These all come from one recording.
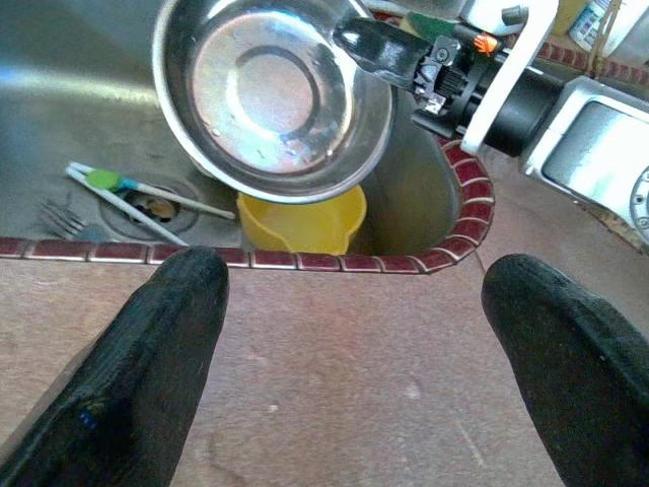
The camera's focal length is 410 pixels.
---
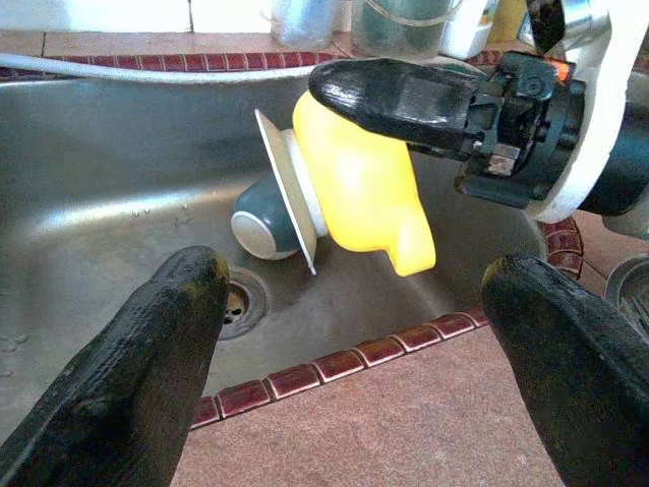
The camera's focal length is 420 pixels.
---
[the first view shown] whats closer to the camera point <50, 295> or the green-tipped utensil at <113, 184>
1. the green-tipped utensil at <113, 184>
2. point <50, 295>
2
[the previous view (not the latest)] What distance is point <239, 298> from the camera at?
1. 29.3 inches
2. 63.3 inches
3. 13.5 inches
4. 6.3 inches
4
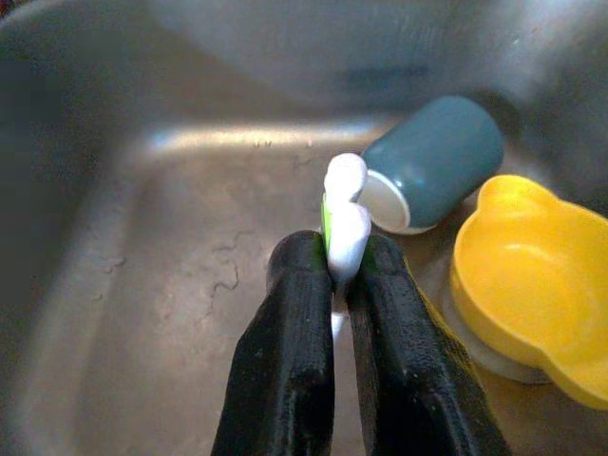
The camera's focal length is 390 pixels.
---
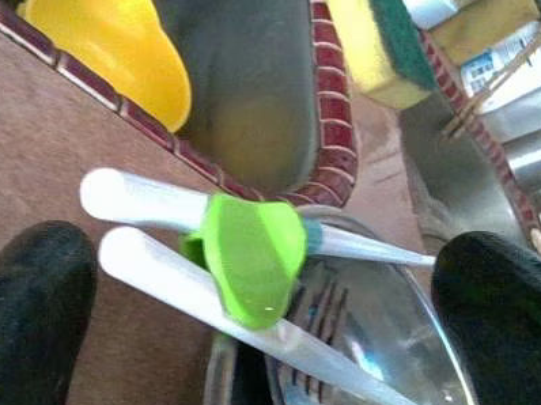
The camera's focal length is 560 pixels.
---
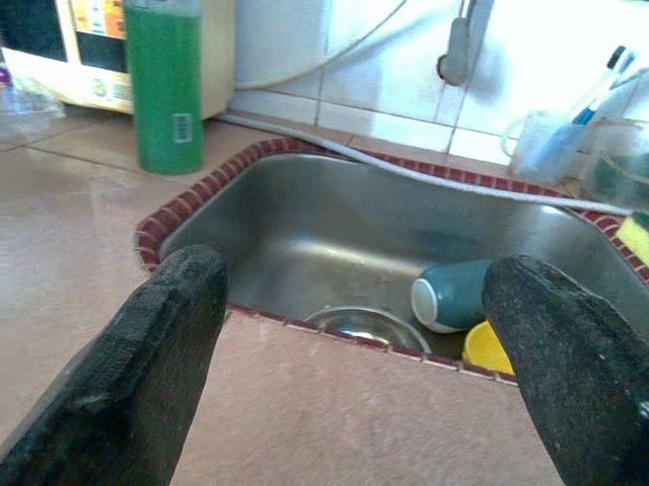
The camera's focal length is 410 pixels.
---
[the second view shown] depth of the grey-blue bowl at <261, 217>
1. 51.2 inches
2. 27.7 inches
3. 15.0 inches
3
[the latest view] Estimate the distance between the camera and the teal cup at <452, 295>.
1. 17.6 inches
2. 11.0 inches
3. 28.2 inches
1
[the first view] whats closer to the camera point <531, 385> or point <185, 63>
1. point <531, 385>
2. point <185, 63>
1
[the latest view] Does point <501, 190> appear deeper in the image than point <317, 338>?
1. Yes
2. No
1
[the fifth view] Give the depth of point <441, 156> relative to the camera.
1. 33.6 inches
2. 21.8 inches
2
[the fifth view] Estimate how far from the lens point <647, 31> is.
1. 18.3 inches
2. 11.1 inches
1
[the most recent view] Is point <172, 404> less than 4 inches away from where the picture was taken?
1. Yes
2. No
1
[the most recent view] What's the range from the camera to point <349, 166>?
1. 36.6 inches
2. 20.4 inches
2
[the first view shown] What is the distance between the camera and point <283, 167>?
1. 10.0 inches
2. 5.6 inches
1
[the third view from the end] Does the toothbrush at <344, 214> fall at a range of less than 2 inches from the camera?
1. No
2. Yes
1
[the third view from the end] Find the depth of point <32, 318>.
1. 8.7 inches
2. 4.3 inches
1
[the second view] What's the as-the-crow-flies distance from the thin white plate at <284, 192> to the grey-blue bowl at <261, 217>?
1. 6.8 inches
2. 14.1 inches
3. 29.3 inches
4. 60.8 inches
1
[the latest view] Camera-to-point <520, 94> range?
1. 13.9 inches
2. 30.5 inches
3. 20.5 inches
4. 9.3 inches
3
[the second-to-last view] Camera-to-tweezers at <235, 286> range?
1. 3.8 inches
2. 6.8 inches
1
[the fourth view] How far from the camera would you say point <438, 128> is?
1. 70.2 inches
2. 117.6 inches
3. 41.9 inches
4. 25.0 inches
4
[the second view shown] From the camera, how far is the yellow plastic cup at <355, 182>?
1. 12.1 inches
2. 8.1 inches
2
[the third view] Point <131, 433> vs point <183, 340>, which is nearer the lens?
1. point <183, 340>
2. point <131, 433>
2
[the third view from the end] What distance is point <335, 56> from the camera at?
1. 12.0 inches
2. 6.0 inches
1
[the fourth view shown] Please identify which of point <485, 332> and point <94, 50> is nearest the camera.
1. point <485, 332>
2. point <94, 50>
1
